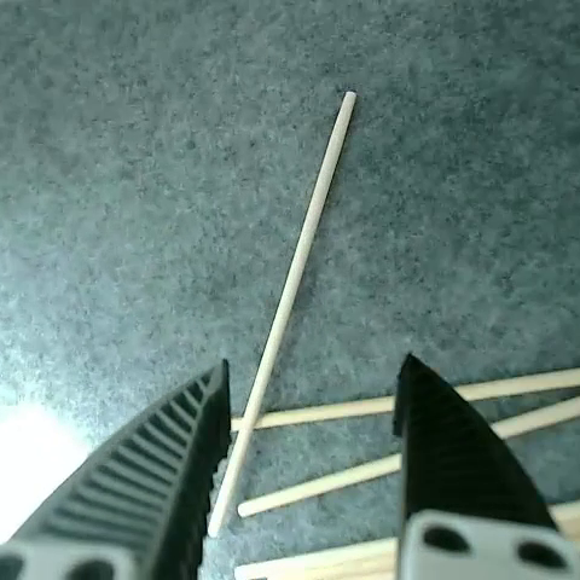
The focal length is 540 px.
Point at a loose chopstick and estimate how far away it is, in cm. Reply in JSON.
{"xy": [285, 302], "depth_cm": 23.5}
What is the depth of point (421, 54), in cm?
21.9
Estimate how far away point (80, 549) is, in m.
0.076
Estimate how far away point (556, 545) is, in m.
0.074
